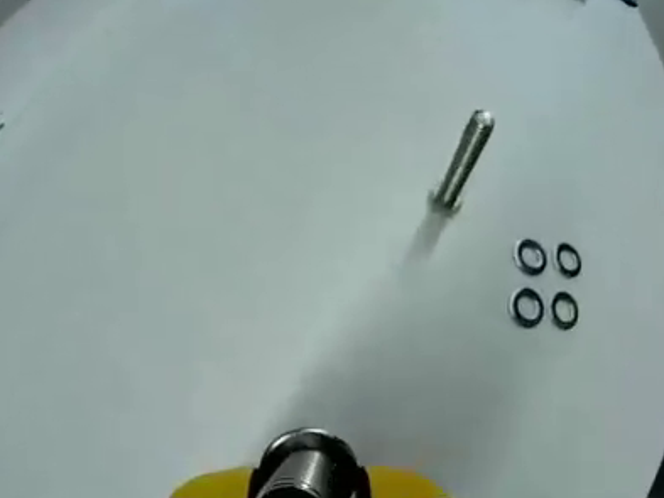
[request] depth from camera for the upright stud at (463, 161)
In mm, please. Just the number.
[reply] 141
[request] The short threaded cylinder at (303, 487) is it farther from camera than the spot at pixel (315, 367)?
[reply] No
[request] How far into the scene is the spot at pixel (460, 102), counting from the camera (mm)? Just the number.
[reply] 206
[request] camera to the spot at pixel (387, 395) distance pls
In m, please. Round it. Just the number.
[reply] 0.14
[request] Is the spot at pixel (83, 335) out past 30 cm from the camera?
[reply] No
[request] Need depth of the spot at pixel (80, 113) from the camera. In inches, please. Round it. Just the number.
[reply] 9
